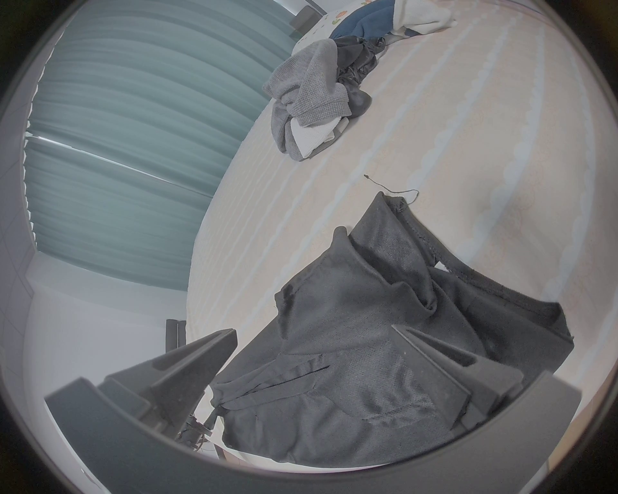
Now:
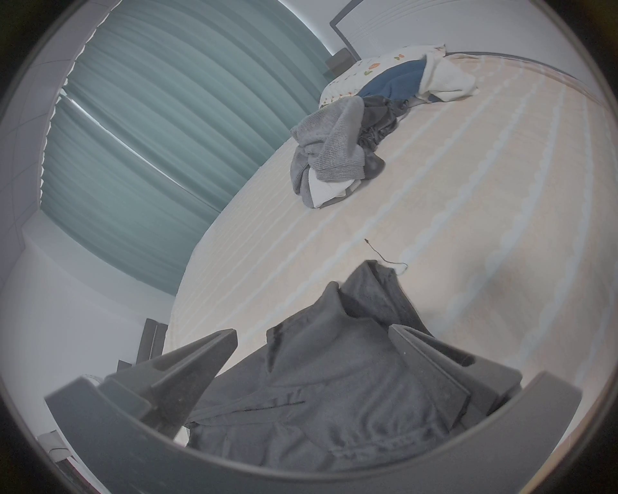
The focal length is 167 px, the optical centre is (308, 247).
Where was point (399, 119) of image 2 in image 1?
[378, 56]
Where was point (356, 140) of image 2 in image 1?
[335, 79]
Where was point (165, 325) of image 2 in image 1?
[184, 321]
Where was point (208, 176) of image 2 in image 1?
[192, 165]
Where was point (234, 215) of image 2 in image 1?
[226, 195]
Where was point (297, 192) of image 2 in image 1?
[283, 150]
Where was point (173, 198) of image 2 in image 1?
[163, 196]
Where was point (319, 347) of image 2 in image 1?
[334, 301]
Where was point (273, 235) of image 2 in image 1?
[266, 200]
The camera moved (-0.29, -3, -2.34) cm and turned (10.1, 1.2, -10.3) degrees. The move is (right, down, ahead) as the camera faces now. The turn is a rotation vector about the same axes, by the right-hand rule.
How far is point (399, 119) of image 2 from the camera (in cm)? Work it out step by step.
Same point in image 1: (378, 56)
Lens distortion: too large to triangulate
Depth ~ 30.9 cm
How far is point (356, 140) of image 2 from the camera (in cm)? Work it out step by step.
Same point in image 1: (335, 79)
Lens distortion: too large to triangulate
Depth ~ 27.9 cm
